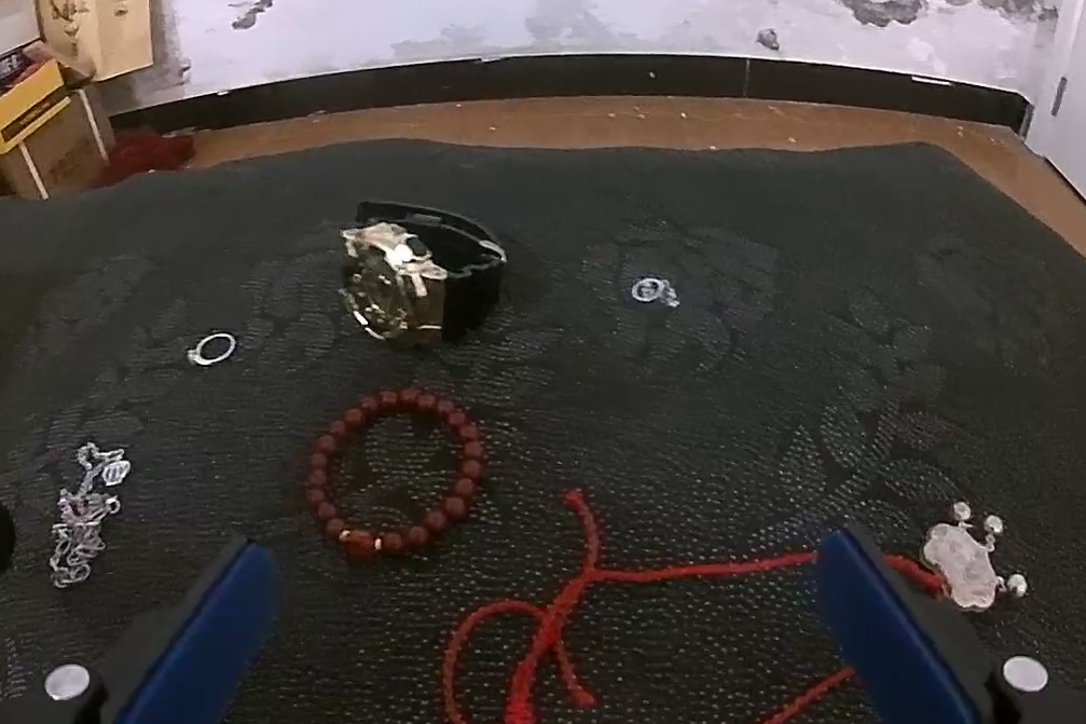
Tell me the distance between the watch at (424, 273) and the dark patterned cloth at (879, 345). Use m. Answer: The Euclidean distance from the watch at (424, 273) to the dark patterned cloth at (879, 345) measures 0.184 m.
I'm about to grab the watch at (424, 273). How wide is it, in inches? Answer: The watch at (424, 273) is roughly 2.4 in across.
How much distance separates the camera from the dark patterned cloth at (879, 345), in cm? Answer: The camera is separated from the dark patterned cloth at (879, 345) by 25.1 cm.
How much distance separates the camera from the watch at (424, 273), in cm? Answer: The watch at (424, 273) is at a depth of 23.7 cm.
